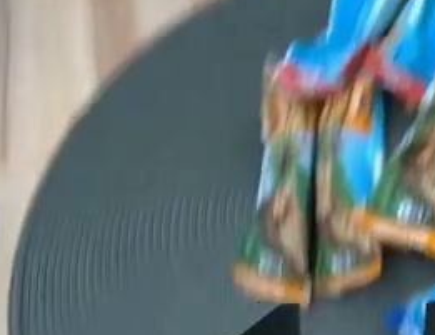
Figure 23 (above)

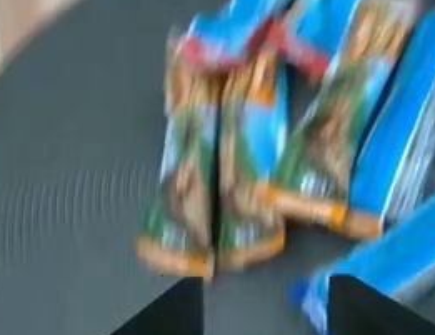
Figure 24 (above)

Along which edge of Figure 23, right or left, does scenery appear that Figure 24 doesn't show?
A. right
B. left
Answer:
B
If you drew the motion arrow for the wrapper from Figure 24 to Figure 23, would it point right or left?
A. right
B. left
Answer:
A
